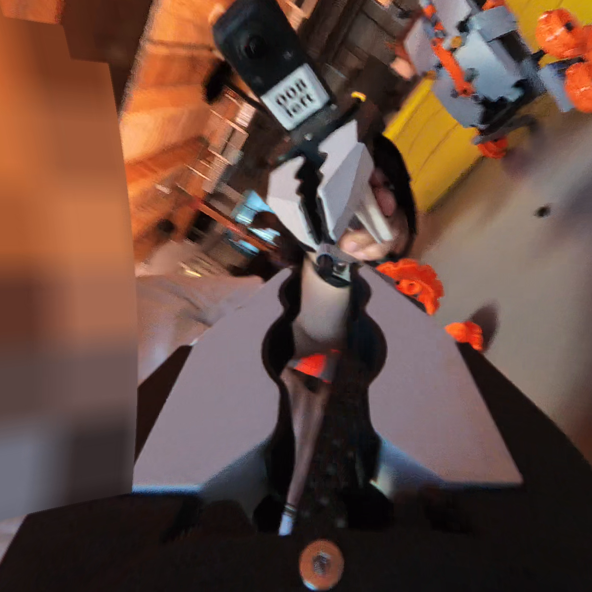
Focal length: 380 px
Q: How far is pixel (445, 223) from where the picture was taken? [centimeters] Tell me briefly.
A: Pixel (445, 223) sits 41.8 cm from the camera.
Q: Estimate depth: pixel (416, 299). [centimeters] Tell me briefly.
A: Looking through the camera, pixel (416, 299) is about 16.3 cm away.
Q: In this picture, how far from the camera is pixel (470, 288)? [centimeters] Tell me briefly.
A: The distance between the lens and pixel (470, 288) is 27.7 cm.
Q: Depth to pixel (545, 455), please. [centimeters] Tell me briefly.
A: The z-distance from the camera to pixel (545, 455) is 6.4 cm.
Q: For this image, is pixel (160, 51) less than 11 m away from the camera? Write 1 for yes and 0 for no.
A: 1
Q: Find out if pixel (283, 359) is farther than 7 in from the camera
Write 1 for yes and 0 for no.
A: 0
